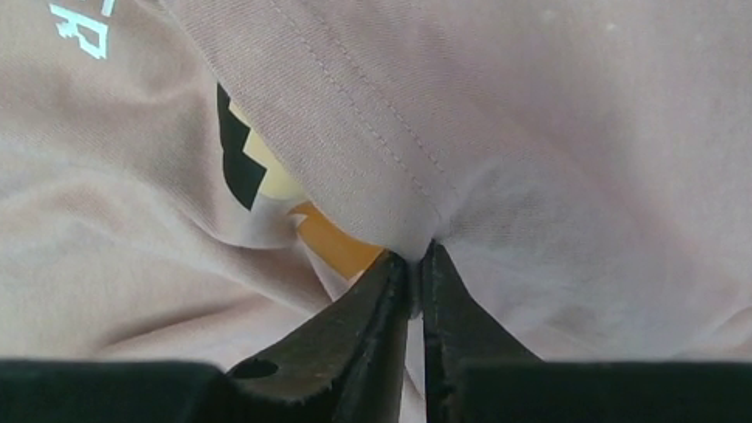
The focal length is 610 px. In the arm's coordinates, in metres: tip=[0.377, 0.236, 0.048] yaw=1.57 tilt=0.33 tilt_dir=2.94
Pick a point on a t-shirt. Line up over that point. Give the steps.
T-shirt: pixel (255, 50)
Going straight down, the gripper lands at: (412, 188)
Error right in the picture ≈ -0.032 m
Error up in the picture ≈ 0.051 m
Picture right, in the arm's axes = (cos(yaw), sin(yaw)) = (cos(1.57), sin(1.57)) = (0.001, 1.000)
Picture up, in the arm's axes = (-sin(yaw), cos(yaw)) = (-1.000, 0.001)
Move = error right × picture right + error up × picture up = -0.032 × (0.001, 1.000) + 0.051 × (-1.000, 0.001) = (-0.051, -0.032) m
Goal = tip + move = (0.377, 0.236) + (-0.051, -0.032) = (0.326, 0.204) m
Distance to move = √((-0.051)² + (-0.032)²) = 0.060 m
Lined up already (within 0.02 m)? 0.060 ≥ 0.02, so no
